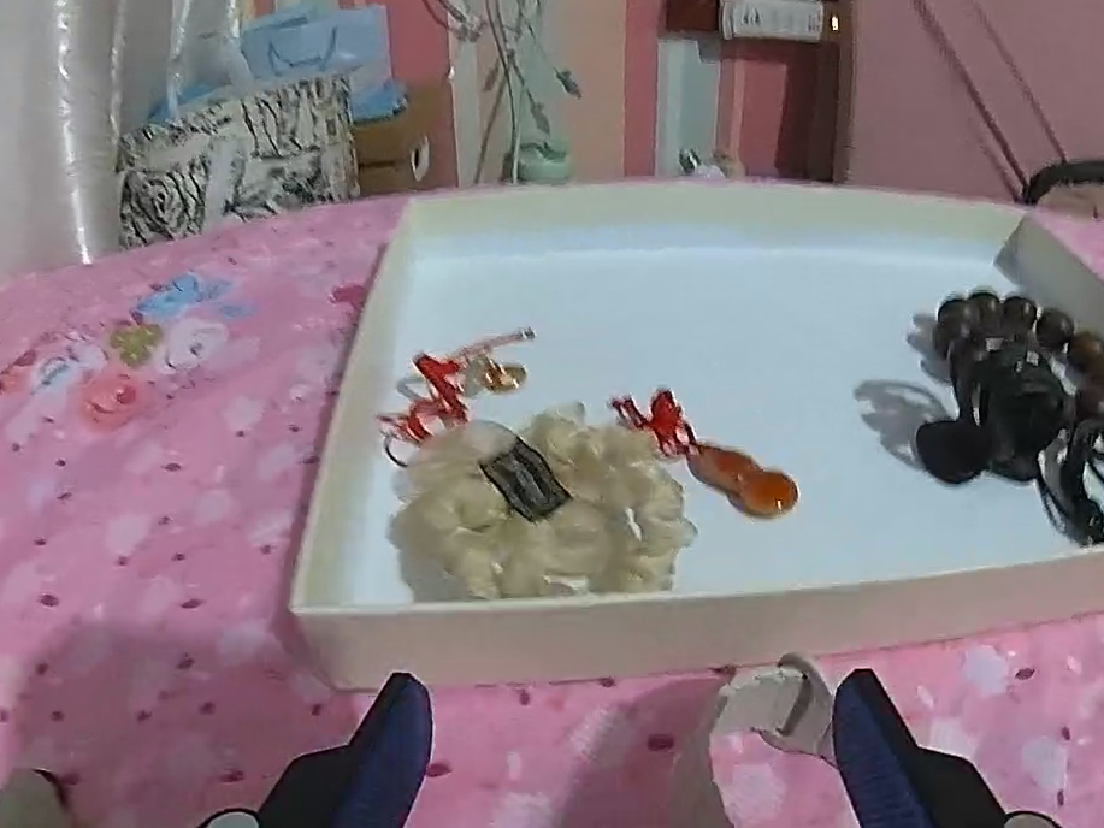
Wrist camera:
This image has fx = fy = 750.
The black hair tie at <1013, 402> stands 0.043 m high.
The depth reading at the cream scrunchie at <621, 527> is 0.198 m.
